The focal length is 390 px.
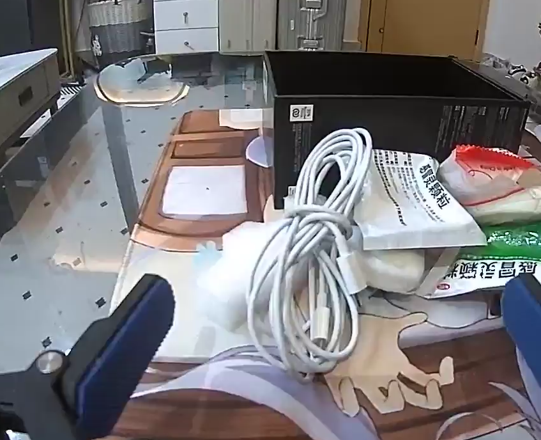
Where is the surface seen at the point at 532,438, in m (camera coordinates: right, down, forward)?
(0.096, 0.093, 0.112)

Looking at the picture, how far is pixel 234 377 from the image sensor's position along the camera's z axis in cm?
15.3

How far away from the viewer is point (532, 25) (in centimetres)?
172.4

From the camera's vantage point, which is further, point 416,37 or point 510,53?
point 416,37

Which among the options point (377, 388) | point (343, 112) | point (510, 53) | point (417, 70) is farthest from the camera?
point (510, 53)

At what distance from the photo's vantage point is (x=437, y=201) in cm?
19.1

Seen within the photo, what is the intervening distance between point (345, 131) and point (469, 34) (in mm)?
2727

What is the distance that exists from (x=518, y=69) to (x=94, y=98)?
2.218 meters

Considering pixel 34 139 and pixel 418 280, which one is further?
pixel 34 139

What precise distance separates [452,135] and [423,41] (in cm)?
252.5

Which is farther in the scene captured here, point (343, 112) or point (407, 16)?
point (407, 16)

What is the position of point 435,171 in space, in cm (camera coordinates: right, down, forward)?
(9.3, -2.7, 20.8)

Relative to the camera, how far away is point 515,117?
8.63 inches

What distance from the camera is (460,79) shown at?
293mm

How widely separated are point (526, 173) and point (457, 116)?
5.8 centimetres

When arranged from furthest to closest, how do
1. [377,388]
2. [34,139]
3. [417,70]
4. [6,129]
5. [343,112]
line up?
[6,129] → [34,139] → [417,70] → [343,112] → [377,388]

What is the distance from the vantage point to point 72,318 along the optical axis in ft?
0.580

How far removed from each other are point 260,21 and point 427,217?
187.2 centimetres

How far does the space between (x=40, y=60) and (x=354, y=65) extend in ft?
3.691

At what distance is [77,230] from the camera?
0.776 feet

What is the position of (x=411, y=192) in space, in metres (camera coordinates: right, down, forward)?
(0.075, -0.014, 0.201)

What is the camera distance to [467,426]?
124mm

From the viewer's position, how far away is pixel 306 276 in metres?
0.168
